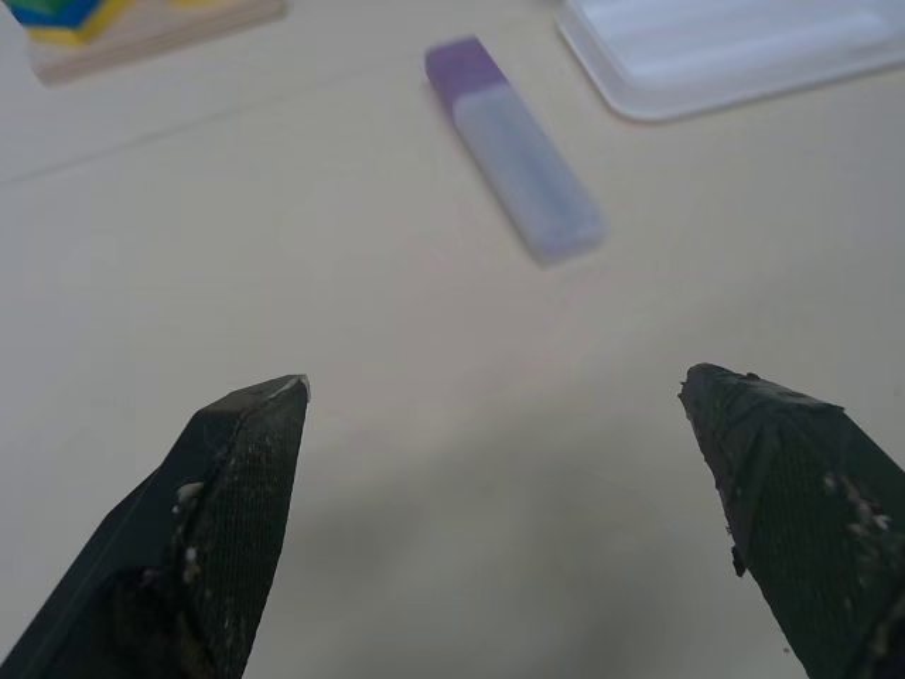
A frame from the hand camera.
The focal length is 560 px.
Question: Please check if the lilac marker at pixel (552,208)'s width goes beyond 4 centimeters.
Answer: No.

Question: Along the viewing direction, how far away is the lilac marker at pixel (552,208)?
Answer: 19.9 centimeters.

